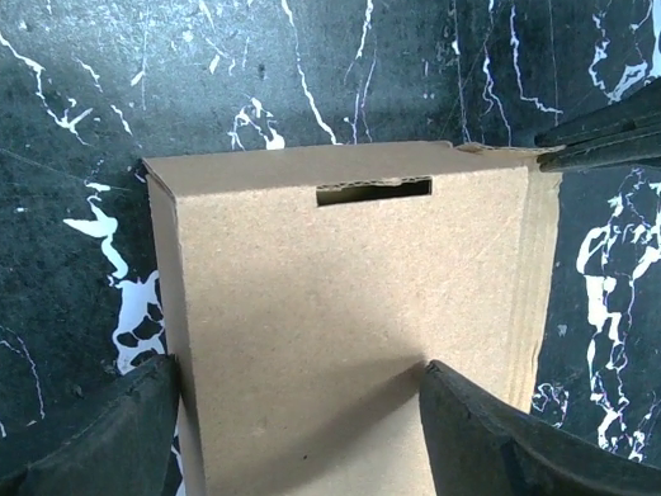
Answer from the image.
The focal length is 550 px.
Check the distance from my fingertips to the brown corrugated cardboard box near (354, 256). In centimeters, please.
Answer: 3.9
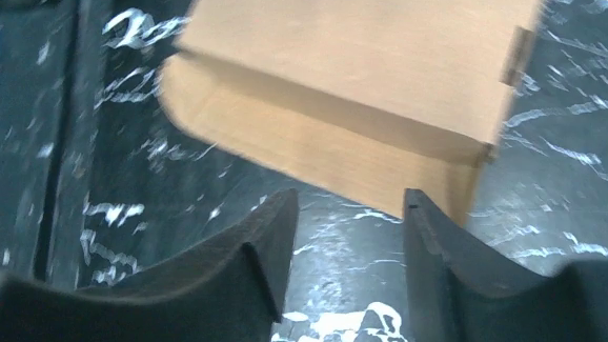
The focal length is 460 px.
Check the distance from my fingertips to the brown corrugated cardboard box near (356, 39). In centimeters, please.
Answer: 11.4
